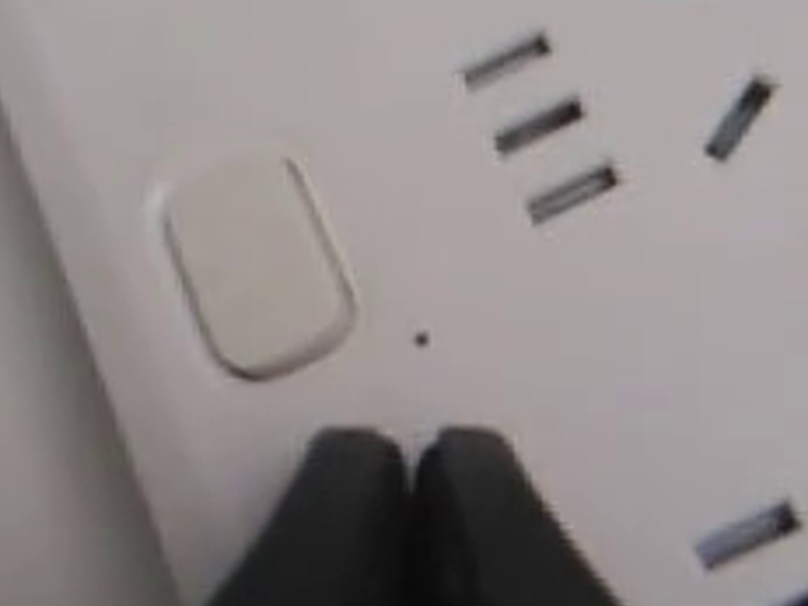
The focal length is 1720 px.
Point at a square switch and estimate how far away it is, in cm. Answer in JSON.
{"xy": [253, 264], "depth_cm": 13.5}
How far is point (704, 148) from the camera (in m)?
0.131
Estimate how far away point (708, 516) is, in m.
0.122
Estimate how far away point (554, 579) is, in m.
0.095
